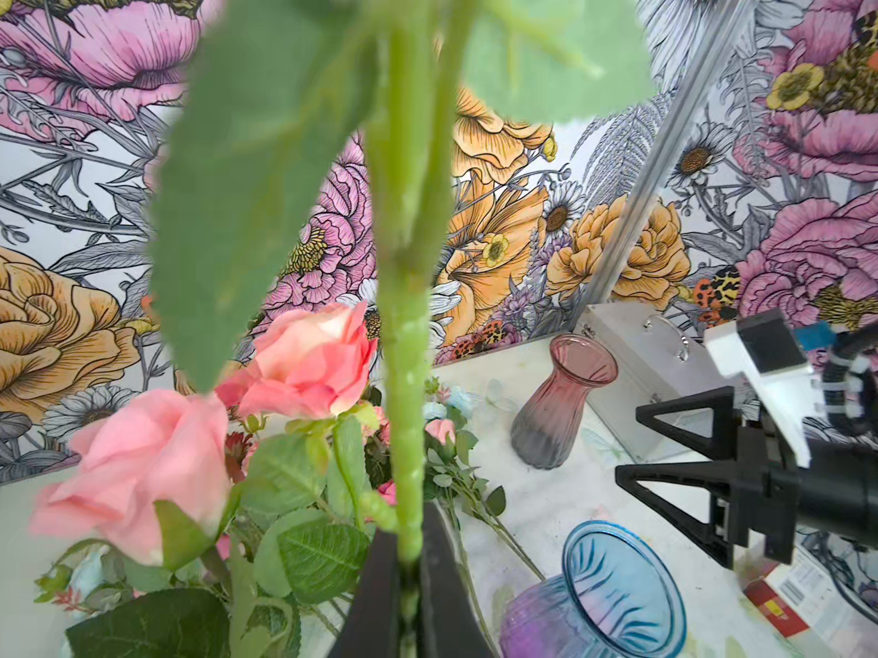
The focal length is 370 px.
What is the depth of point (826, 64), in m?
0.538
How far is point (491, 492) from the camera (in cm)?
58.0
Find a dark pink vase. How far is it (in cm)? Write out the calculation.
Location: (546, 423)
Edge pixels: (533, 466), (592, 340)
Size in pixels = √((592 − 533)² + (466 − 340)²) = 139 px
True size ≈ 22.6 cm
Distance = focal length × true size ÷ size in pixels = 370 × 22.6 ÷ 139 = 60.2 cm
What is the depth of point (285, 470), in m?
0.182
